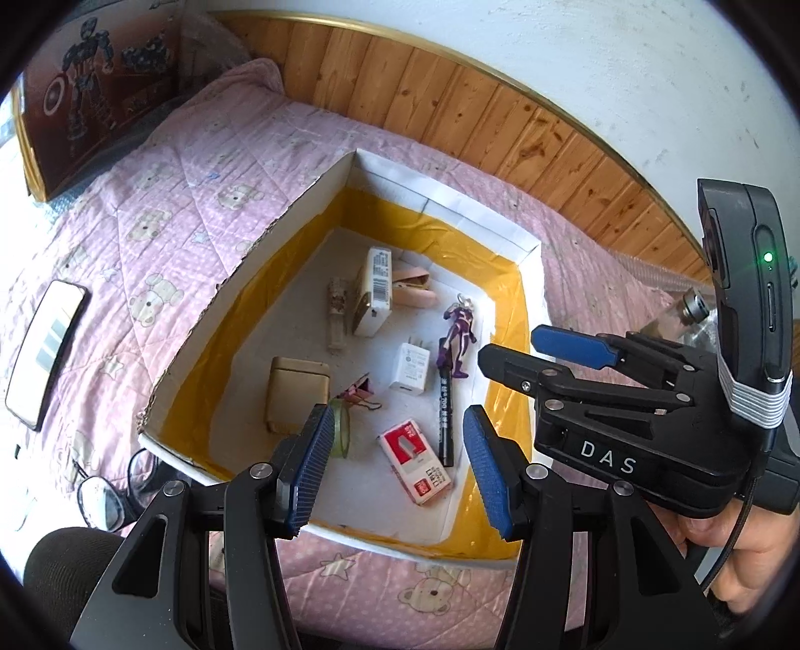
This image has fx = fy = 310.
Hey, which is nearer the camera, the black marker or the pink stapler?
When the black marker and the pink stapler are compared by distance to the camera, the closer is the black marker.
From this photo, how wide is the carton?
The carton has a width of 3.2 cm.
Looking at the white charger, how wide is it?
The physical width of the white charger comes out to 3.0 cm.
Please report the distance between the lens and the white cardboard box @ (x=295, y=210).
Looking through the camera, the white cardboard box @ (x=295, y=210) is about 20.8 cm away.
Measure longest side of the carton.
Along its longest axis, the carton measures 9.0 cm.
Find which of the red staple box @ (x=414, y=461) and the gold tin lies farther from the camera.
In this photo, of the red staple box @ (x=414, y=461) and the gold tin, the more distant one is the red staple box.
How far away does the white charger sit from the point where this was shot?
Relative to the camera, the white charger sits at a depth of 28.3 cm.
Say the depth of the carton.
Relative to the camera, the carton sits at a depth of 27.0 cm.
